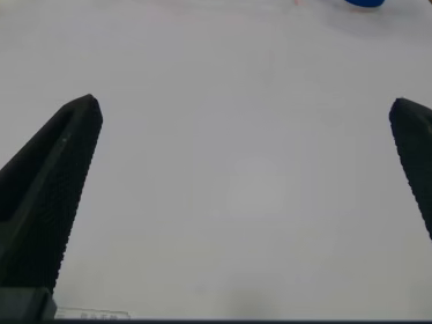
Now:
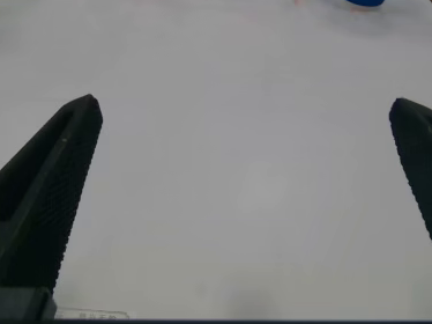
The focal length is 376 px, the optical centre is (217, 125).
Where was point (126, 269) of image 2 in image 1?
[127, 269]
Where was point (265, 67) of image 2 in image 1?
[265, 68]
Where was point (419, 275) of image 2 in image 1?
[419, 275]
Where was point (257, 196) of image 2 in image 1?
[257, 196]
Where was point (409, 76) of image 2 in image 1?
[409, 77]
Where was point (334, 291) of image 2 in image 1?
[334, 290]
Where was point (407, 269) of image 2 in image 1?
[406, 269]
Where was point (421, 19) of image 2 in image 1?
[420, 19]
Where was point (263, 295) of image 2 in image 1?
[264, 295]
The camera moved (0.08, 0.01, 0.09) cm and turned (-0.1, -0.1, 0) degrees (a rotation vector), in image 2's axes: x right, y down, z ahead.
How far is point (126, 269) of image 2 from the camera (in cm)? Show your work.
Match in image 1: (127, 269)
Lens distortion: small
With the camera's turn undone = (127, 269) rotated by (0.1, 0.1, 0) degrees = (128, 268)
Parallax in x = 128 - 126 = 2 px, too small to triangulate
Depth by eye ≈ 22.5 cm
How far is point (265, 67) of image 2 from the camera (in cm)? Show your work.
Match in image 1: (265, 68)
Lens distortion: small
With the camera's turn undone = (265, 68) rotated by (0.1, 0.1, 0) degrees = (266, 67)
Parallax in x = 266 - 265 = 1 px, too small to triangulate
Depth by eye ≈ 38.1 cm
